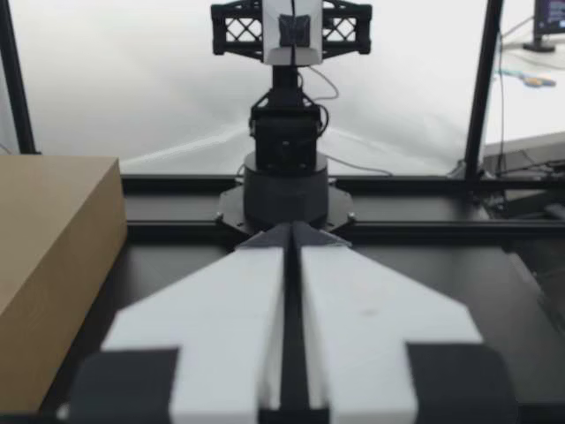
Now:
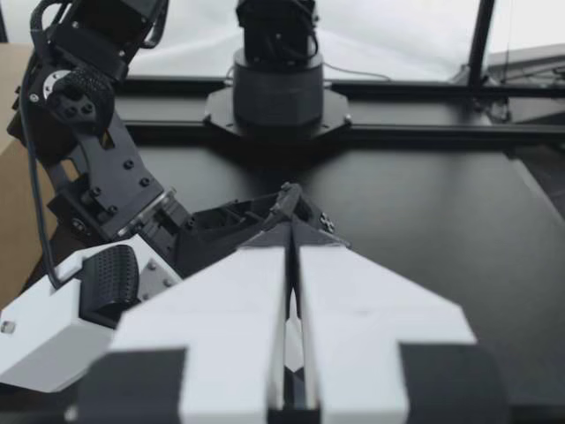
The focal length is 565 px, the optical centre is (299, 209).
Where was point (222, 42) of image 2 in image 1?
[233, 138]
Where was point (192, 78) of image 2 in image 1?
[204, 176]
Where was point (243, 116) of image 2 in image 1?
[253, 215]
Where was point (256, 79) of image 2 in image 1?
[266, 182]
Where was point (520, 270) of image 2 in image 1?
[521, 369]
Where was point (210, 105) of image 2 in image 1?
[222, 205]
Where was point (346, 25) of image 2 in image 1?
[349, 122]
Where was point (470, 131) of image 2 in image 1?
[469, 226]
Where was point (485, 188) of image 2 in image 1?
[485, 284]
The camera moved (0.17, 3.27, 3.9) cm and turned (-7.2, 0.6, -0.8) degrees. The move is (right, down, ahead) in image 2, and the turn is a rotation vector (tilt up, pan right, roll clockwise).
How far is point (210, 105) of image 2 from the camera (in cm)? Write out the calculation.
In image 1: (222, 205)
Lens distortion: small
With the camera's turn undone = (222, 205) rotated by (7.2, -0.6, 0.8) degrees = (216, 132)
Shift in y = 132 − 105 = 27 px
Pixels from centre = 132 − 209 = -77 px
Depth = (focal length × move down − pixels from centre × move ahead) ÷ shift = (565 × 3.27 − (-77) × 3.9) ÷ 27 = (1847.55 − (-300.3)) ÷ 27 = 2147.85 ÷ 27 = 79.5 cm
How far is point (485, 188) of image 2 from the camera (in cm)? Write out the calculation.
In image 1: (485, 284)
Lens distortion: small
With the camera's turn undone = (485, 284) rotated by (7.2, -0.6, 0.8) degrees = (476, 215)
Shift in y = 215 − 188 = 27 px
Pixels from centre = 215 − 209 = 6 px
Depth = (focal length × move down − pixels from centre × move ahead) ÷ shift = (565 × 3.27 − 6 × 3.9) ÷ 27 = (1847.55 − 23.4) ÷ 27 = 1824.15 ÷ 27 = 67.6 cm
